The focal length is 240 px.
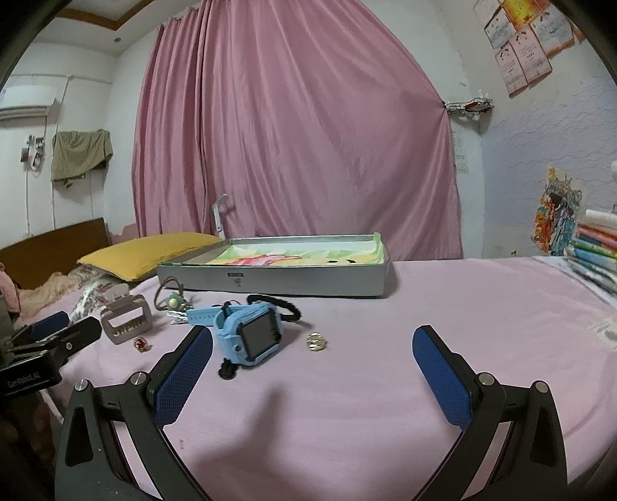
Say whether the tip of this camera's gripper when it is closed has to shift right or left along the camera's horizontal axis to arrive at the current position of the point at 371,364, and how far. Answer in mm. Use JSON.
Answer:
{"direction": "right", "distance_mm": 44}

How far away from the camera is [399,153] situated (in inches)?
46.89

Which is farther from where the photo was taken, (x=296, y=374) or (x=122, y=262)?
(x=122, y=262)

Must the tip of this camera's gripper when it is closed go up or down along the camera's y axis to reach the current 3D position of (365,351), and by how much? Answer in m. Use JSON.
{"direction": "down", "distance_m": 0.036}

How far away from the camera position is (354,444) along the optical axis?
9.4 cm

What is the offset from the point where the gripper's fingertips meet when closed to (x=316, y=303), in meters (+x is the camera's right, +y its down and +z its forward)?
(0.006, 0.012, 0.133)

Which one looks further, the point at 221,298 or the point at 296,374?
the point at 221,298

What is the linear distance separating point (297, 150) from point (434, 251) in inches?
40.72

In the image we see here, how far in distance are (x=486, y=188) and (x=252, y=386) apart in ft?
5.260

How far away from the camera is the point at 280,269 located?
0.267m

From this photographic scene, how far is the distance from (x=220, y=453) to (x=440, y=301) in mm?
251

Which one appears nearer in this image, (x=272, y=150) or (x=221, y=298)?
(x=221, y=298)

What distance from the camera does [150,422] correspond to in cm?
4.3

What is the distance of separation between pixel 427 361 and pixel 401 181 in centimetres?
133.7

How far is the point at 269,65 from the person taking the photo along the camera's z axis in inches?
45.64

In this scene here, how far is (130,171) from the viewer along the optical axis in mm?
1549

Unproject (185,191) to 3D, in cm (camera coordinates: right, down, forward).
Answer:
(-91.5, -50.2, 151.8)

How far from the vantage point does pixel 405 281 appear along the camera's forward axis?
0.299m

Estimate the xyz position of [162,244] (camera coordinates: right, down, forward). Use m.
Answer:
(-0.527, -0.053, 0.724)

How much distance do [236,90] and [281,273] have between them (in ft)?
5.208

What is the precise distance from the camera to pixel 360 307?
24.5cm

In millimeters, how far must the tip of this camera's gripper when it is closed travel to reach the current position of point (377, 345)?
80

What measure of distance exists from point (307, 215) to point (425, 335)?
137.8 cm

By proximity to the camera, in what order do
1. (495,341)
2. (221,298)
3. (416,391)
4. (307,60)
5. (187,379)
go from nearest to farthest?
(187,379)
(416,391)
(495,341)
(221,298)
(307,60)

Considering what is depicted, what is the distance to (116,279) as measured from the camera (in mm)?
567

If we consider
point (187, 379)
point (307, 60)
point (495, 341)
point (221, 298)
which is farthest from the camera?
point (307, 60)

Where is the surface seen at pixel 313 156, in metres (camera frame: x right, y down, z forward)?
(0.019, -0.608, 1.302)
